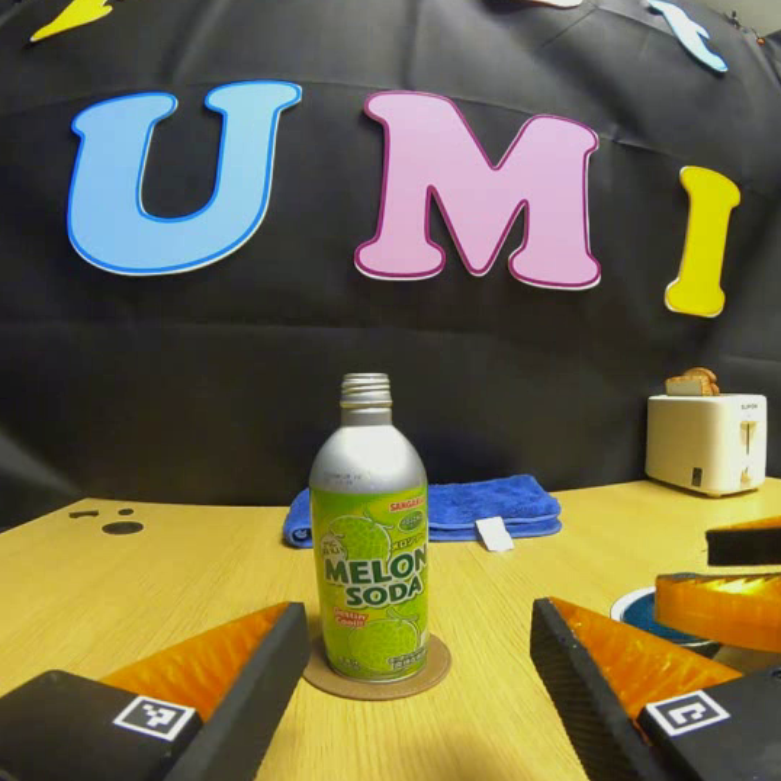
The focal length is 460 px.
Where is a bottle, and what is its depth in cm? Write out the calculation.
Pixel: (367, 482)
Edge pixels: (312, 528), (428, 526)
Size in the image = √((428 − 312)² + (528 − 526)²) = 116 px
Actual size ≈ 5.9 cm
Depth = focal length × actual size ÷ size in the image = 460 × 5.9 ÷ 116 = 23.4 cm
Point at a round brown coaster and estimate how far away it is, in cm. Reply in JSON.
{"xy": [354, 688], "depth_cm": 21.8}
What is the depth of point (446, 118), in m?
0.535
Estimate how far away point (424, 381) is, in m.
0.609
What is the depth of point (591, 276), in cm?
62.2
